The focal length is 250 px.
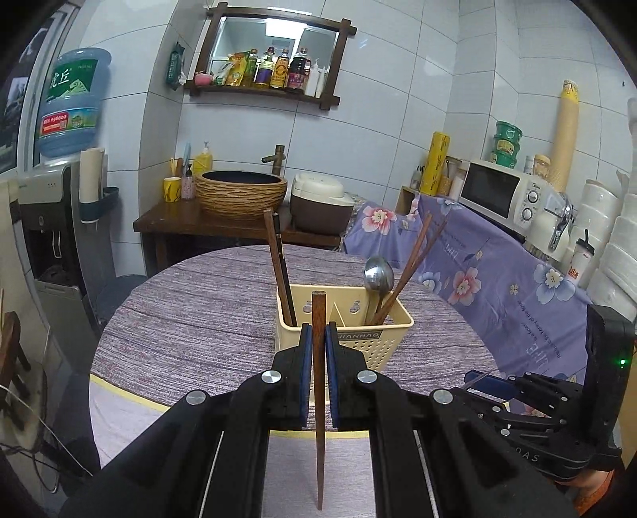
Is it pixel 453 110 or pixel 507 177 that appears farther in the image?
pixel 453 110

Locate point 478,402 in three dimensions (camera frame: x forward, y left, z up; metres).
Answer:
(0.134, -0.120, -0.101)

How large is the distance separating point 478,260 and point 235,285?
0.830 meters

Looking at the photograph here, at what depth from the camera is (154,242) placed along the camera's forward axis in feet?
2.850

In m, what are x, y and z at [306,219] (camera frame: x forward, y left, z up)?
(0.841, 0.045, 0.167)

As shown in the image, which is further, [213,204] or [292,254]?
[213,204]

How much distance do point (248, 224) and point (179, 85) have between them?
686mm

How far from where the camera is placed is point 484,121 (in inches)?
34.75

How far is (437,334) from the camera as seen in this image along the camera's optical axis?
470 millimetres

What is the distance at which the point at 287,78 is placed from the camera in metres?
0.860

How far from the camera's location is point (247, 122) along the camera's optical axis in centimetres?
100.5

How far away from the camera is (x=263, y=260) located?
0.617m

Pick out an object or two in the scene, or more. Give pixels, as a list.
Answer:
- utensil basket [350,327]

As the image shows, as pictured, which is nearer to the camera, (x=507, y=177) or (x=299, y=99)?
(x=507, y=177)

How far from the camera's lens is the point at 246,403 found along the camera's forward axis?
2.47 inches

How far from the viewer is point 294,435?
248 mm

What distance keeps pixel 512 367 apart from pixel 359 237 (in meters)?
0.725

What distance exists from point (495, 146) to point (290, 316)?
1200mm
